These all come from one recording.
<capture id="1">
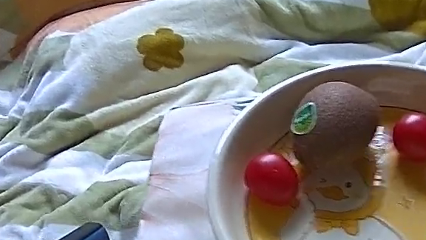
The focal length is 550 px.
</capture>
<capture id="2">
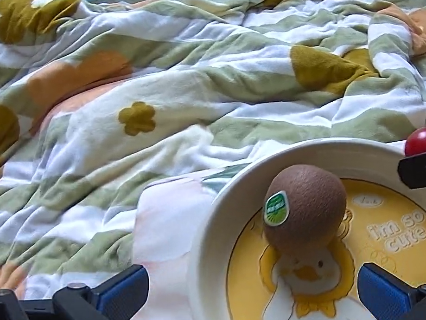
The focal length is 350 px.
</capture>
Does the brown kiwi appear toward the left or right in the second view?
right
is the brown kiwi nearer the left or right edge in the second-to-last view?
right
